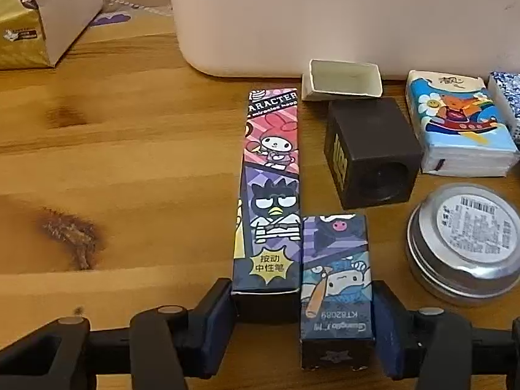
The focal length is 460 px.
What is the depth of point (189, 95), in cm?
25.7
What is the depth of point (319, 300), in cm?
13.8
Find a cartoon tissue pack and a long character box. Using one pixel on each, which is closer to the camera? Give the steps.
Cartoon tissue pack: pixel (462, 124), depth ≈ 21.5 cm
Long character box: pixel (271, 192), depth ≈ 16.8 cm
Comparison: 16.8 < 21.5
Answer: long character box
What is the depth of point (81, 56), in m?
0.285
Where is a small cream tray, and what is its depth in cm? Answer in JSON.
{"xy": [343, 80], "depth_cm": 20.2}
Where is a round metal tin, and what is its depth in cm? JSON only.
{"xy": [468, 244], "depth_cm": 16.7}
